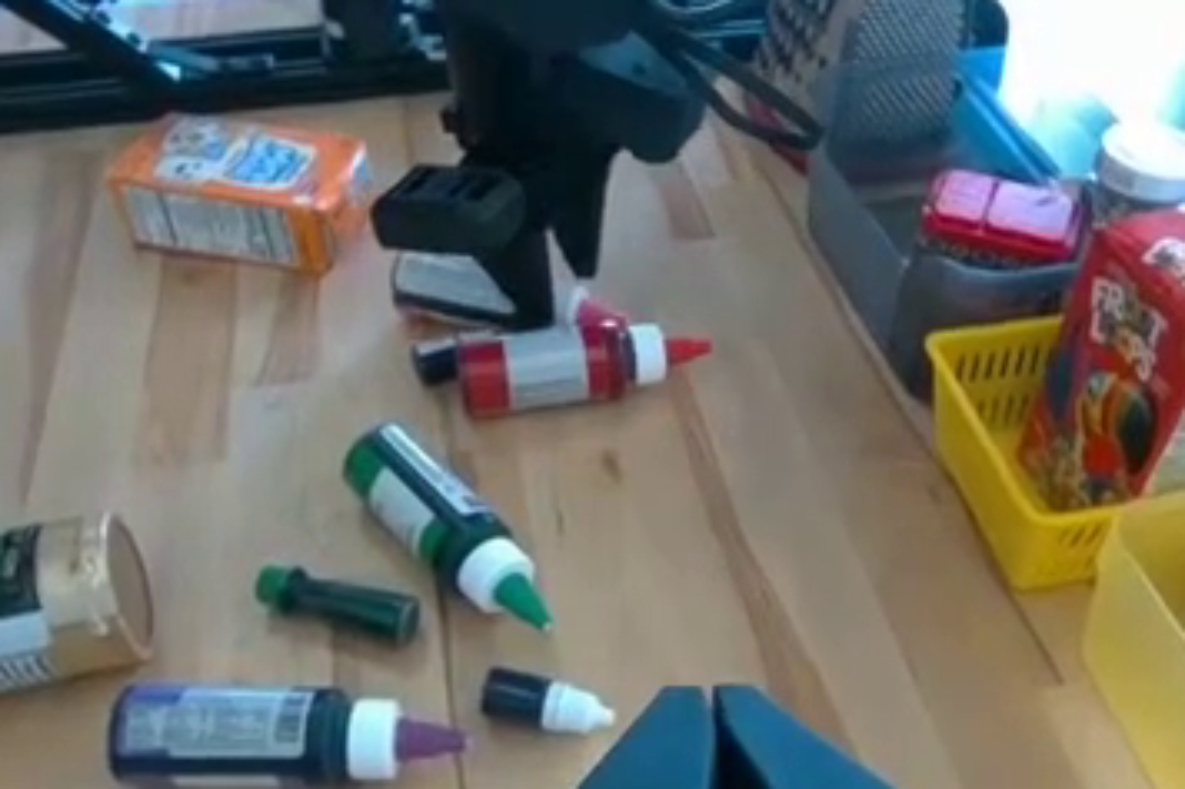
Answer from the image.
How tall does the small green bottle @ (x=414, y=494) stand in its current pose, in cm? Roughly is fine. About 3 cm.
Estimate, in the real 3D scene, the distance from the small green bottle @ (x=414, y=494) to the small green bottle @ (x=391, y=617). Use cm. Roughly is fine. About 5 cm.
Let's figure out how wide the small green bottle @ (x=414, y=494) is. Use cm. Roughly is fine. About 3 cm.
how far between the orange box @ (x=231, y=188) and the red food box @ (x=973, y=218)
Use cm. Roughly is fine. About 37 cm.
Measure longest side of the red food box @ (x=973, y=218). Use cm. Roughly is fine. About 7 cm.
